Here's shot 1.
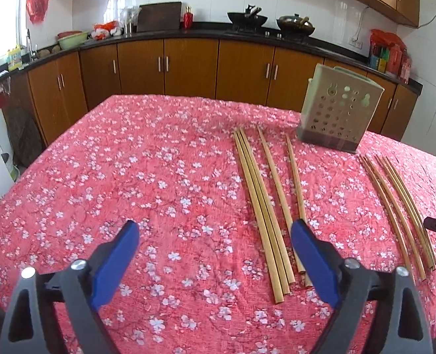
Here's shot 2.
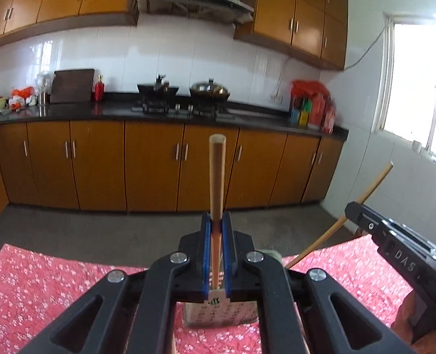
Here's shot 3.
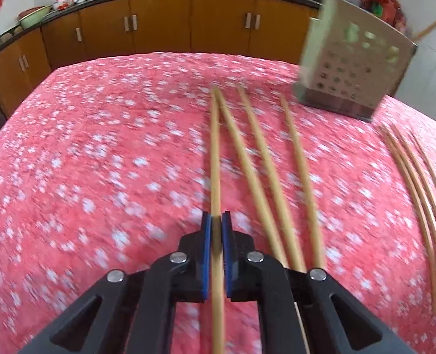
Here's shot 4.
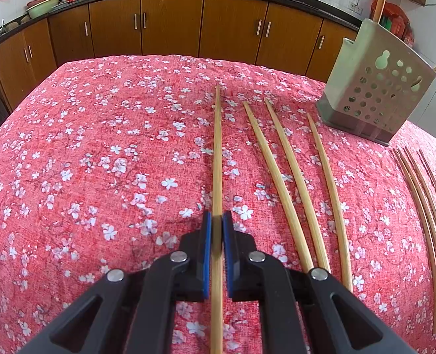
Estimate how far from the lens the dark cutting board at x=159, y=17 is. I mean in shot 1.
137.6cm.

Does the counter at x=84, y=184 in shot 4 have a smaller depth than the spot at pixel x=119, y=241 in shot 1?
No.

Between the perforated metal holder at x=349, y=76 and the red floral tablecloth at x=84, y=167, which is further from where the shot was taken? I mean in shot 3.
The perforated metal holder.

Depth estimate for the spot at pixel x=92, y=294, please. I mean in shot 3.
5.3cm.

